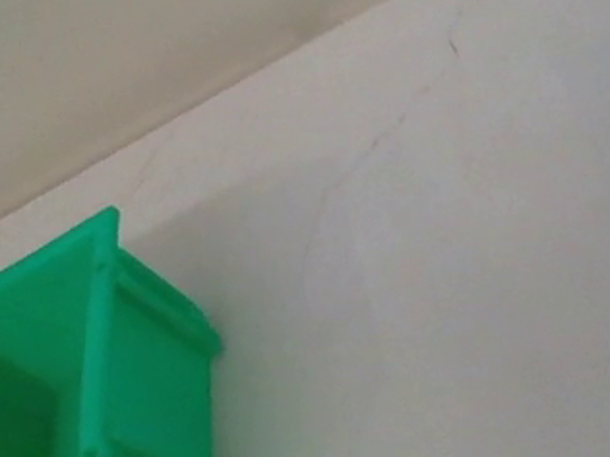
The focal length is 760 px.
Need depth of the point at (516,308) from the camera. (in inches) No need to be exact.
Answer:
11 in
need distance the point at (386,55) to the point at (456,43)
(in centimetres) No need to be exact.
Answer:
4 cm
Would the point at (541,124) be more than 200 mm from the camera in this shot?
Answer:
yes
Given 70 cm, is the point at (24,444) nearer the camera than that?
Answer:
yes
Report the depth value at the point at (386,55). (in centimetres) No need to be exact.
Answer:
43 cm
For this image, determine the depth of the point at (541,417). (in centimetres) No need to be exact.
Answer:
26 cm
